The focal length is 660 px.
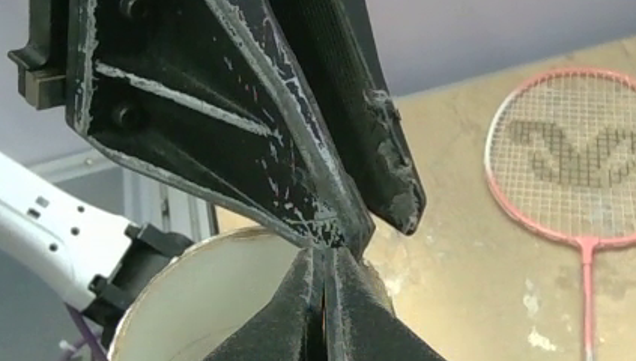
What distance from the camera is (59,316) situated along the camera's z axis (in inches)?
24.70

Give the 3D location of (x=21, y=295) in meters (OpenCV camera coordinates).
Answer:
(-0.294, 0.114, 0.650)

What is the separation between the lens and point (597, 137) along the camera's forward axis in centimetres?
66.9

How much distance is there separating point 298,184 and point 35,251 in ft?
1.163

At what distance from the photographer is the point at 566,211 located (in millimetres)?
618

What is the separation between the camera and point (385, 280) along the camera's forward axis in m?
0.604

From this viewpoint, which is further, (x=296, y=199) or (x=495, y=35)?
(x=495, y=35)

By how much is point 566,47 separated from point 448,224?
332 millimetres

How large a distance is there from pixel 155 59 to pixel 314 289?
0.082 m

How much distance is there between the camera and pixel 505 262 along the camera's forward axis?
59.5cm

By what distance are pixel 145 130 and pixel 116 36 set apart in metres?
0.026

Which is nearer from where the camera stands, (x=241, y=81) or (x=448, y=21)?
(x=241, y=81)

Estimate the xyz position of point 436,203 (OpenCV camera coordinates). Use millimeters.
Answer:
(119, 23, 653)

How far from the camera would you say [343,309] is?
0.103m

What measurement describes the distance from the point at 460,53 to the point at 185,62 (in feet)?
2.196

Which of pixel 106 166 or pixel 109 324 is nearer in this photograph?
pixel 109 324

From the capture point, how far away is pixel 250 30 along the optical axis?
14.2cm

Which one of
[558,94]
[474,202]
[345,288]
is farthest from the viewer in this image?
[558,94]

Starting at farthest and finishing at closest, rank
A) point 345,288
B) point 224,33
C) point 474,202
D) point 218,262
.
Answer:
point 474,202 → point 218,262 → point 224,33 → point 345,288

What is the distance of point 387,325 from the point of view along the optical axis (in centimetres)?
9.6

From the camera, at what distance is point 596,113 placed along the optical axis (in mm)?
691

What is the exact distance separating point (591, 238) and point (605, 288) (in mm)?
50

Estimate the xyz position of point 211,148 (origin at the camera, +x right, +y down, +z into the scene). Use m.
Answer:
(-0.027, -0.008, 0.165)
